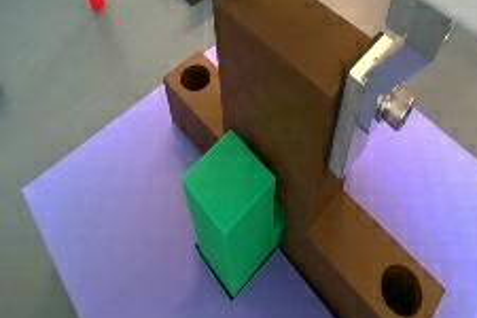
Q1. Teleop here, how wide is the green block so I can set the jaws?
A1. Approx. 5.7 cm

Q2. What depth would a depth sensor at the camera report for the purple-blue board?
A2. Approx. 19.0 cm

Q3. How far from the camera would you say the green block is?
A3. Approx. 14.4 cm

